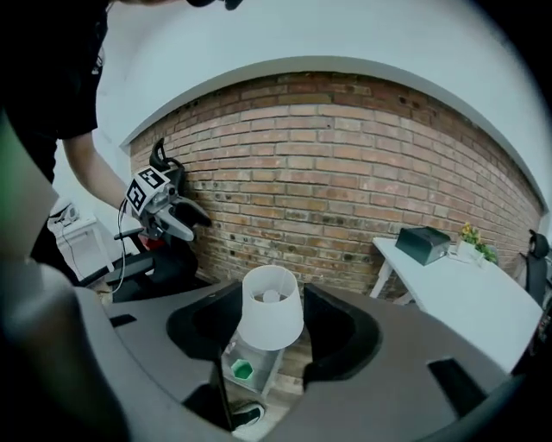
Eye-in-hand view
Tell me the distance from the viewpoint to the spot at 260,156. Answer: 57.3 centimeters
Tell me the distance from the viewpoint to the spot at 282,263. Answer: 71.5 centimeters
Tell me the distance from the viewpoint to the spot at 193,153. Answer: 67.5 centimeters
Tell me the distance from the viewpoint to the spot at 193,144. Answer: 65.7 centimeters
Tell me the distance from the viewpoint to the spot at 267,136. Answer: 53.5 centimeters
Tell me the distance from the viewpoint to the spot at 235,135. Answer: 57.2 centimeters
